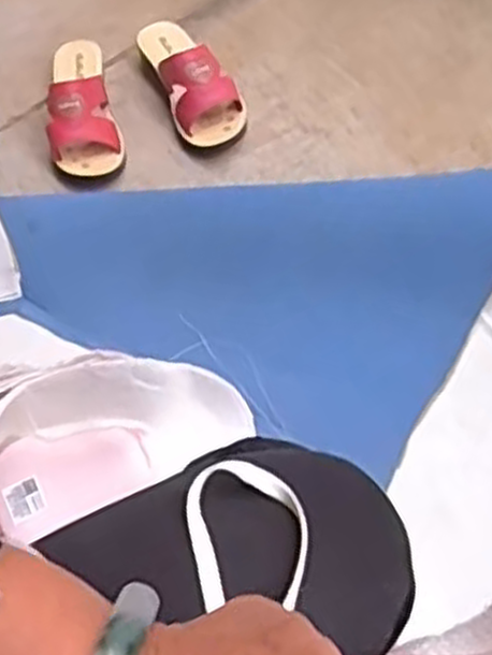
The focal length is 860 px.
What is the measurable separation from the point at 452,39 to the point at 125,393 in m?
0.745

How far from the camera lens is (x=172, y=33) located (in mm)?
1086

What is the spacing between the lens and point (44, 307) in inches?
35.83

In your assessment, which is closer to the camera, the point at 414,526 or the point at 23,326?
the point at 414,526

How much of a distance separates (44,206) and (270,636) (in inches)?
29.08

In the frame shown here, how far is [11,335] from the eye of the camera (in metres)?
0.903

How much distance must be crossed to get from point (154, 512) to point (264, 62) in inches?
31.50

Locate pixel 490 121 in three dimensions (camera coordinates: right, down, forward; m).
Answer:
(0.290, -0.247, 1.038)

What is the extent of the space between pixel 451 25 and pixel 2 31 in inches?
23.99

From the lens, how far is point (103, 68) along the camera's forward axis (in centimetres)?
108.0

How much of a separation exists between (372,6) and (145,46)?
12.49 inches

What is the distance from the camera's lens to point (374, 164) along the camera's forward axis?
1005mm

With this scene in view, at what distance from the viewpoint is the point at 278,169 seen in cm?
100.3

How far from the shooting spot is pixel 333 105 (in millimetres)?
1052

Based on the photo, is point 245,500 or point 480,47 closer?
point 245,500

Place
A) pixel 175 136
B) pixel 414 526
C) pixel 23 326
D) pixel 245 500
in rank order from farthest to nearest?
1. pixel 175 136
2. pixel 23 326
3. pixel 414 526
4. pixel 245 500

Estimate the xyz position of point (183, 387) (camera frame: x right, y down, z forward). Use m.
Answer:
(-0.046, 0.042, 0.627)

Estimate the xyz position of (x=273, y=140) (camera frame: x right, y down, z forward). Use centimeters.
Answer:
(3.3, -22.6, 102.5)

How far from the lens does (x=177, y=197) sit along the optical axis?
3.035 ft

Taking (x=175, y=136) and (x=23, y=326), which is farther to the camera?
(x=175, y=136)

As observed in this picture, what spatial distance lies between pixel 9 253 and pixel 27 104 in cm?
26.8

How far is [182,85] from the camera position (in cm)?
100.1

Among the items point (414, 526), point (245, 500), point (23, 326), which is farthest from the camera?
point (23, 326)
